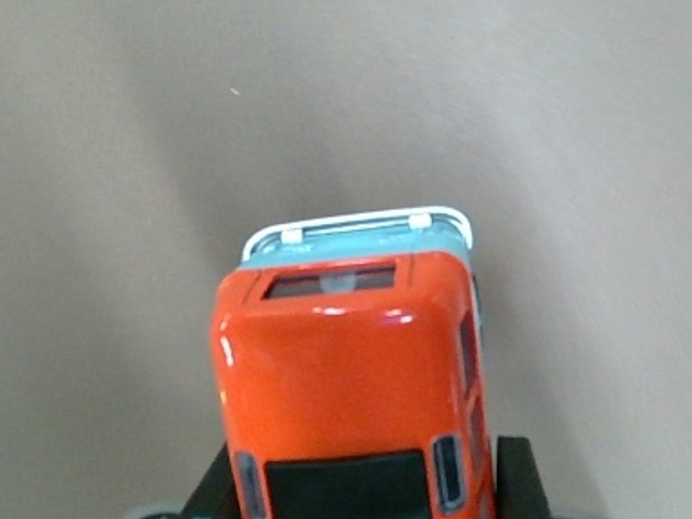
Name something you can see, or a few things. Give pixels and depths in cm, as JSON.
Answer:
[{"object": "bus", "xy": [351, 387], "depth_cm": 12.3}]

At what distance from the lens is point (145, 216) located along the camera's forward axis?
271mm

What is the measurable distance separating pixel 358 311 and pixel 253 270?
2.7cm

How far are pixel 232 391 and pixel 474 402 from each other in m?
0.043

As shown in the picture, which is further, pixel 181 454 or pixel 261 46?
pixel 181 454

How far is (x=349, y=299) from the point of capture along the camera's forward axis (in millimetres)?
124

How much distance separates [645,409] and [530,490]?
14.4 cm

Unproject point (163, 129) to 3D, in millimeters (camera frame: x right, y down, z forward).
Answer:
(-67, -48, 266)

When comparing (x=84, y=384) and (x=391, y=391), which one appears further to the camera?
(x=84, y=384)

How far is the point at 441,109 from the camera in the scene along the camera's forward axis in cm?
24.9

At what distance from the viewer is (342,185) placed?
0.848 feet

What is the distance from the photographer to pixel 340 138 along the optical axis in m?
0.256

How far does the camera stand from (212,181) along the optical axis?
26.6cm

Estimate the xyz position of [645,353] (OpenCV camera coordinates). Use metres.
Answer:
(0.111, 0.035, 0.250)

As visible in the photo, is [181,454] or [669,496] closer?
[669,496]

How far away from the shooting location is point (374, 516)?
0.414 ft

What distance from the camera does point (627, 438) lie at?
255mm

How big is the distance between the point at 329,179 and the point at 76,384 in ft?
0.413
